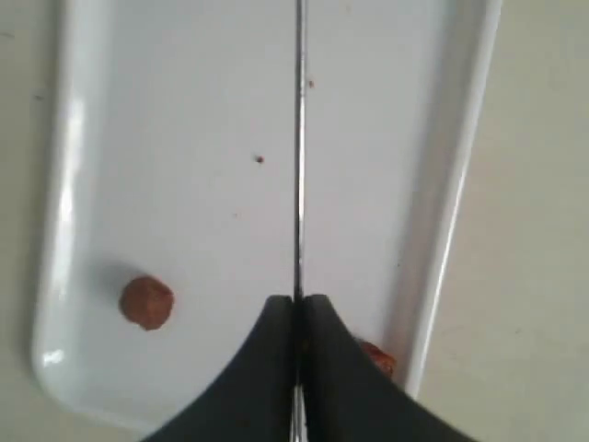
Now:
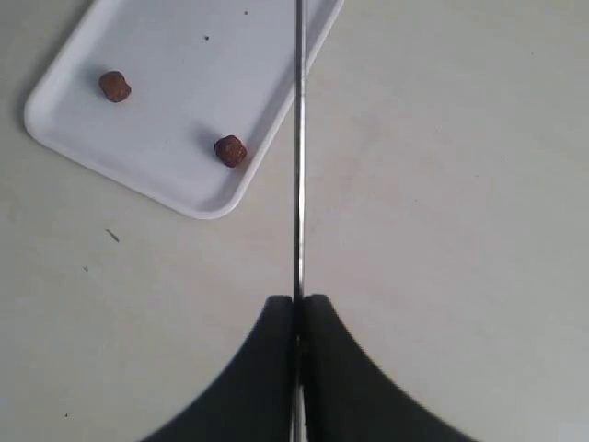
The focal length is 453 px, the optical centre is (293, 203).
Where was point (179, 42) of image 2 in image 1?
[219, 186]
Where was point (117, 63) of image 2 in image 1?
[136, 250]
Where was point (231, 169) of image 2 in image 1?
hidden
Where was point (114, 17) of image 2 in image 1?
[105, 172]
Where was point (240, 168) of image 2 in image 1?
hidden
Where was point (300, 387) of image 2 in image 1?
on the gripper
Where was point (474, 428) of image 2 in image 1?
out of view
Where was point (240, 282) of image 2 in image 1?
out of view
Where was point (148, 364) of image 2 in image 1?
out of view
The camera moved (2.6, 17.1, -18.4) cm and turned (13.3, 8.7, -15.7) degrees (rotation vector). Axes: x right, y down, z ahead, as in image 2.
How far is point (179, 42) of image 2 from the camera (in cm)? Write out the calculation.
Match in image 1: (219, 186)
Lens distortion: small
Corrected for the turn = (219, 186) rotated by (-13.3, -8.7, 15.7) degrees = (138, 262)
Shift in y = 262 − 42 = 220 px
Pixels from centre = 262 − 203 = 59 px
Depth = (focal length × move down − pixels from centre × move ahead) / shift = (453 × 17.1 − 59 × (-18.4)) / 220 = (7746.3 − (-1085.6)) / 220 = 8831.9 / 220 = 40.1 cm
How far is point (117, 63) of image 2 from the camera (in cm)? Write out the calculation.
Match in image 1: (136, 250)
Lens distortion: small
Corrected for the turn = (136, 250) rotated by (-13.3, -8.7, 15.7) degrees = (22, 306)
Shift in y = 306 − 63 = 243 px
Pixels from centre = 306 − 203 = 103 px
Depth = (focal length × move down − pixels from centre × move ahead) / shift = (453 × 17.1 − 103 × (-18.4)) / 243 = (7746.3 − (-1895.2)) / 243 = 9641.5 / 243 = 39.7 cm
